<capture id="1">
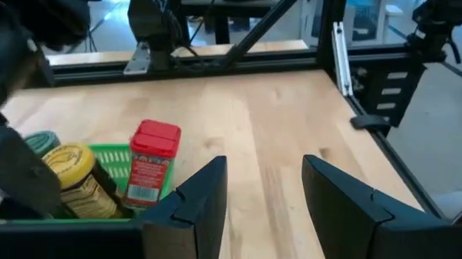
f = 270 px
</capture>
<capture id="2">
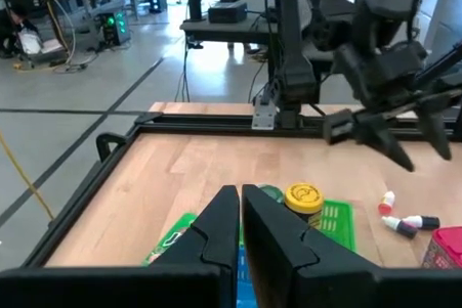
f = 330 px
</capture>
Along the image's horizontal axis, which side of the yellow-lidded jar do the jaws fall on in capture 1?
right
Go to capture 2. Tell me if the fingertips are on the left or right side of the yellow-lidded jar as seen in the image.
left
